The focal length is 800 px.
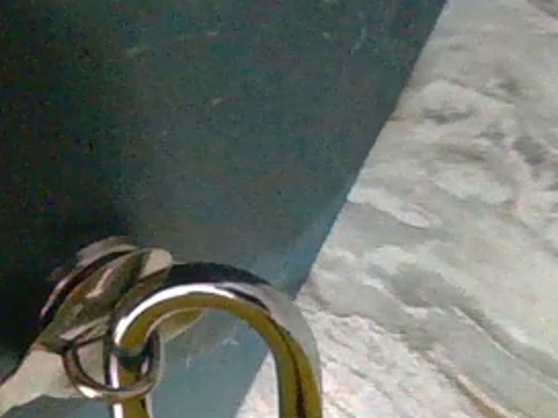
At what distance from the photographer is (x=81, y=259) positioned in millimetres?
92

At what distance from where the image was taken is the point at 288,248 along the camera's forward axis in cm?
11.3

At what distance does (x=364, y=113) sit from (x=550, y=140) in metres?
0.023

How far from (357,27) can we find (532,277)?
0.115 feet

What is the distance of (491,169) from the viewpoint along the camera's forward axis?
0.297 feet

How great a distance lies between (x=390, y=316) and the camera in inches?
4.44

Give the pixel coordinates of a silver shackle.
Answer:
(245, 324)

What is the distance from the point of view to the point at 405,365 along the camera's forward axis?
11.5 cm

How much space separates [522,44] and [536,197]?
0.057 feet

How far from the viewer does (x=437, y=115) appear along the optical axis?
0.305 feet

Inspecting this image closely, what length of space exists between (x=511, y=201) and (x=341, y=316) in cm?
3.9

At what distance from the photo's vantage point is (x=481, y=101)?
0.288 ft

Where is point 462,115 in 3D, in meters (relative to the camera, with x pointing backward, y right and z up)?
(-0.090, 0.021, 0.011)

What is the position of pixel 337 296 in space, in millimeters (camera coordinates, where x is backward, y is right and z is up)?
(-119, 9, -13)

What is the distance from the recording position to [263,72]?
8.9 centimetres
